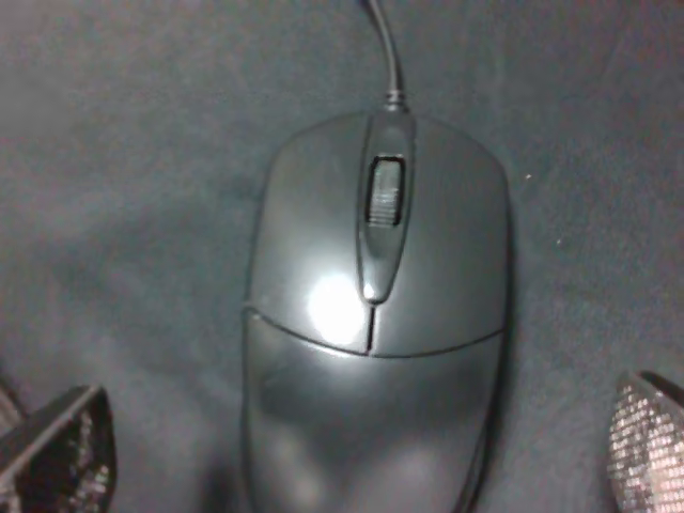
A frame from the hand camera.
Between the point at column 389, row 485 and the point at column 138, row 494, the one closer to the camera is the point at column 389, row 485.
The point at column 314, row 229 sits 145mm from the camera.
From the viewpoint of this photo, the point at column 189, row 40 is 187mm away.
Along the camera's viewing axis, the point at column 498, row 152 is 182mm out.
